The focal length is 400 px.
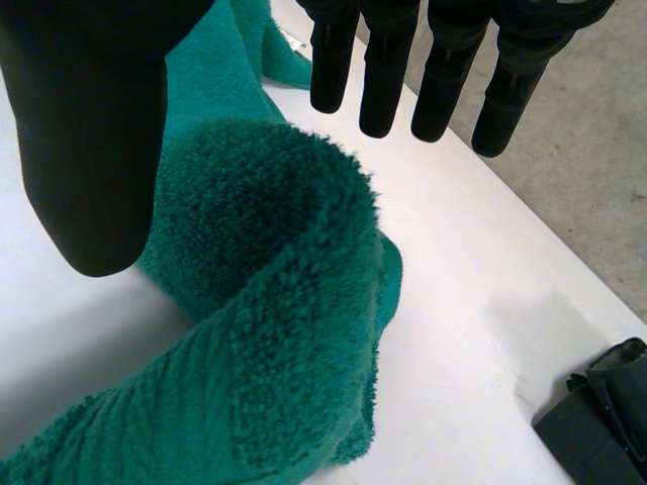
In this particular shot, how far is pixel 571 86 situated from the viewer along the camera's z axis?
1.753 feet

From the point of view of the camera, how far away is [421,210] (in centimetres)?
38.8

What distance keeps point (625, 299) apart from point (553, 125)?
0.267m

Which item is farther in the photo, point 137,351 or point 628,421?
point 628,421

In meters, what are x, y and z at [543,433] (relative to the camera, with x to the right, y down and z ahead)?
(0.148, 0.129, 0.261)

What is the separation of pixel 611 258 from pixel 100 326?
25.41 inches

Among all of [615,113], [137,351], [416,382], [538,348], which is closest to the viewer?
[137,351]

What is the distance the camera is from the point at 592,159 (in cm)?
54.7

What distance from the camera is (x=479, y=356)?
11.28 inches

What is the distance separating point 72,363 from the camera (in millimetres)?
156

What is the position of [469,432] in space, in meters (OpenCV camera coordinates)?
(0.090, 0.116, 0.237)

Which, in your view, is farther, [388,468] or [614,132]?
[614,132]

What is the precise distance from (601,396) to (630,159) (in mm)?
382

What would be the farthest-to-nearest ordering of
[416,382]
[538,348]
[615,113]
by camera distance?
[615,113]
[538,348]
[416,382]

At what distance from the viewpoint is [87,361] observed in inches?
6.23

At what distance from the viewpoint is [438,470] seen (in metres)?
0.210

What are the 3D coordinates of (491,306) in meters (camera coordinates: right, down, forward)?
(0.146, 0.057, 0.337)

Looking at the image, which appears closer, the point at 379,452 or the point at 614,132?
the point at 379,452

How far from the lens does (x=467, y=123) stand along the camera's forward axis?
638 mm

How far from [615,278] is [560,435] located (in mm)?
410

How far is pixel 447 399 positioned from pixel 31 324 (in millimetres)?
222

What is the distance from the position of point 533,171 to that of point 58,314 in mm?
627

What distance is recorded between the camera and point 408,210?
37.5cm
